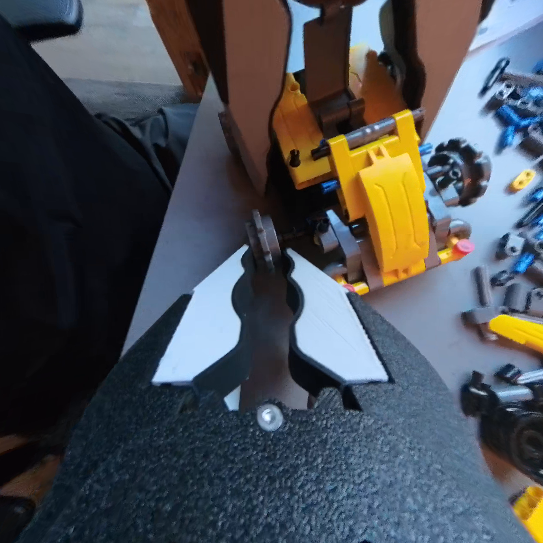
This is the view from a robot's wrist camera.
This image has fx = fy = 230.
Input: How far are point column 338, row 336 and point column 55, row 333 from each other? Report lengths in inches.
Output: 8.7
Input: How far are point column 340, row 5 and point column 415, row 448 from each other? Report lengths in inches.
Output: 6.2
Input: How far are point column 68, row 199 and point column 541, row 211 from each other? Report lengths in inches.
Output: 12.9
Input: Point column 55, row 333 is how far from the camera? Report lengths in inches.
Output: 7.0
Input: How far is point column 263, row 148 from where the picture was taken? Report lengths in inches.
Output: 4.9
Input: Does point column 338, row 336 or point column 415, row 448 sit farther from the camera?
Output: point column 338, row 336
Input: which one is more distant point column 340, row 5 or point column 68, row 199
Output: point column 68, row 199
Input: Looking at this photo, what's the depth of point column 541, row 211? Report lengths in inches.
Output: 5.6
